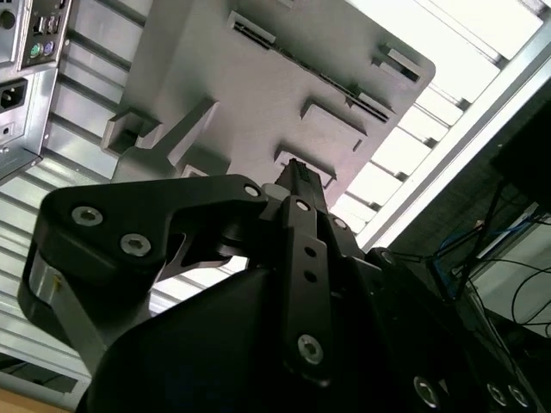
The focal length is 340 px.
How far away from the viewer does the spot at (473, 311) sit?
Looks like 45.3 inches.

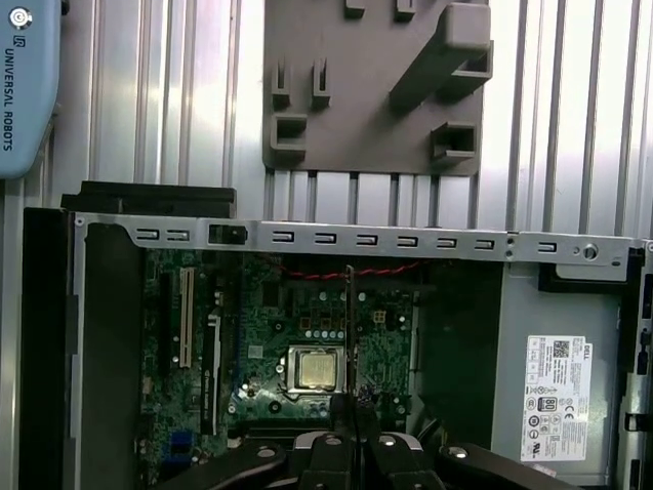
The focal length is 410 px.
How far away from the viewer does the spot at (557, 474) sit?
Looks like 9.7 inches.

